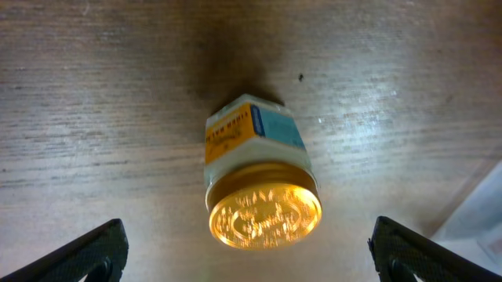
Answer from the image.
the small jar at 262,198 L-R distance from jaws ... 0.4 cm right.
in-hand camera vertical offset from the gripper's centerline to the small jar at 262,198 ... 2.2 cm up.
